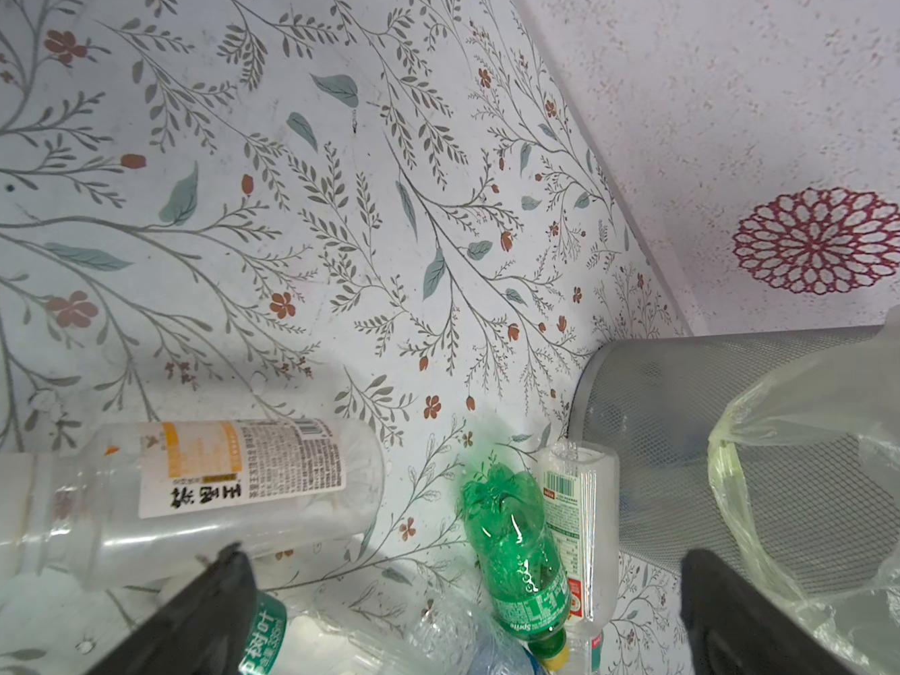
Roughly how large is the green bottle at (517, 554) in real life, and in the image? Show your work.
Real size ≈ 16.3 cm
Edge pixels: (488, 469), (557, 669)
Apparent size = √((557 − 488)² + (669 − 469)²) = 212 px
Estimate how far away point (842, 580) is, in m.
0.274
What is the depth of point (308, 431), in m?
0.224
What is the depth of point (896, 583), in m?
0.253
